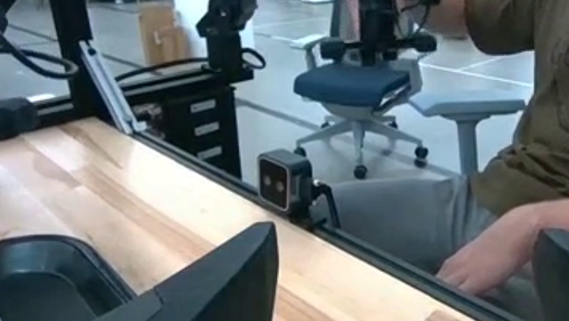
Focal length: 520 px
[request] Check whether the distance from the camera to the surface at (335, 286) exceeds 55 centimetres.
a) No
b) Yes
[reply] a
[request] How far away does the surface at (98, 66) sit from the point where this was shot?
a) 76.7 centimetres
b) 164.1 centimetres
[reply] a
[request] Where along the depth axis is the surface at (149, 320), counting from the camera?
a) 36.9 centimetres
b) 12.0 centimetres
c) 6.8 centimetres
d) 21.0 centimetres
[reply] c
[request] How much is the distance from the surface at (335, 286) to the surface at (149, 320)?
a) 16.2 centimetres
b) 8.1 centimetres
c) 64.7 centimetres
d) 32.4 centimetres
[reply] d
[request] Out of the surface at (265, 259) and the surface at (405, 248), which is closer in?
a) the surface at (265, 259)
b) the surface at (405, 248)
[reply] a
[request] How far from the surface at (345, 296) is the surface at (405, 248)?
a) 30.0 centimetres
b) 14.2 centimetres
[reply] a
